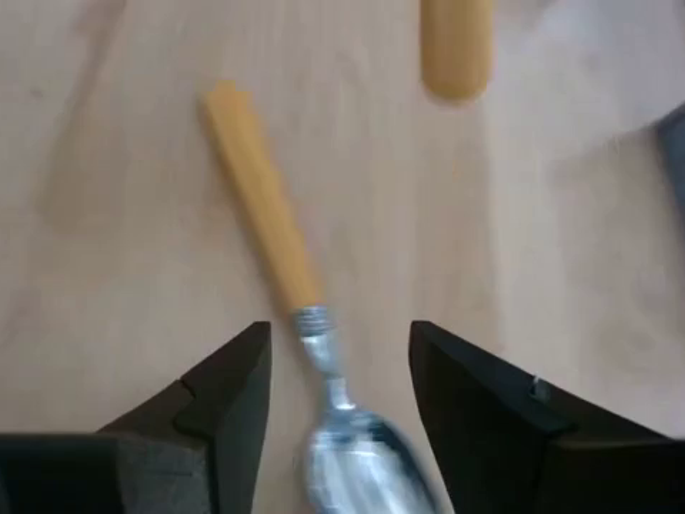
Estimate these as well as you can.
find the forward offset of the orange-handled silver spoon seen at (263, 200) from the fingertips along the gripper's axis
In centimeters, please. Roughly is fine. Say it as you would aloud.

Seven centimetres.

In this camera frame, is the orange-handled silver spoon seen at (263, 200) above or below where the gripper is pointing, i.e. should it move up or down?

Up.

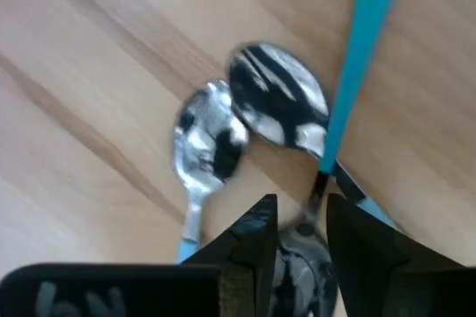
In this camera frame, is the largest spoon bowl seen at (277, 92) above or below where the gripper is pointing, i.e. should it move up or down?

Up.

